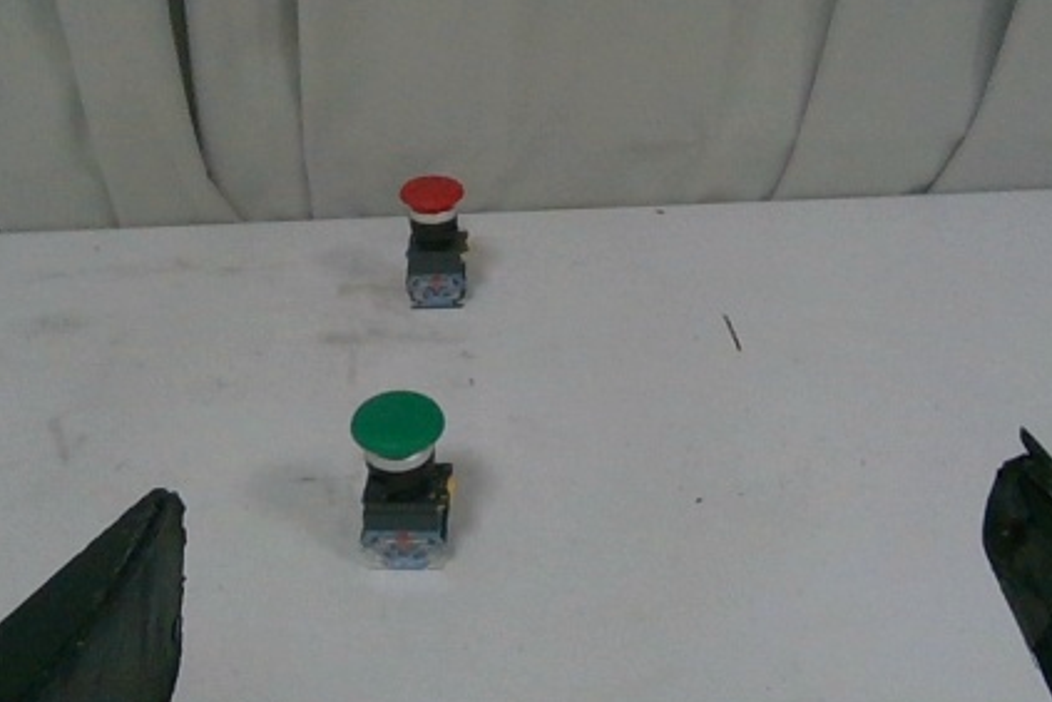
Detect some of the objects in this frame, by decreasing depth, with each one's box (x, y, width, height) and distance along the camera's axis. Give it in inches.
- red push button: [400, 174, 65, 43], 22.9 in
- green push button: [351, 391, 94, 72], 15.8 in

